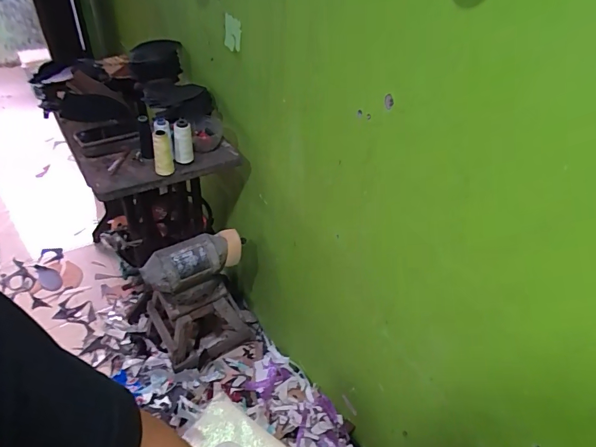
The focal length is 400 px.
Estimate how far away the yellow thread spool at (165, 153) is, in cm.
101.6
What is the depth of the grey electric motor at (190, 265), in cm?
116.2
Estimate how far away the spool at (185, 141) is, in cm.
105.8
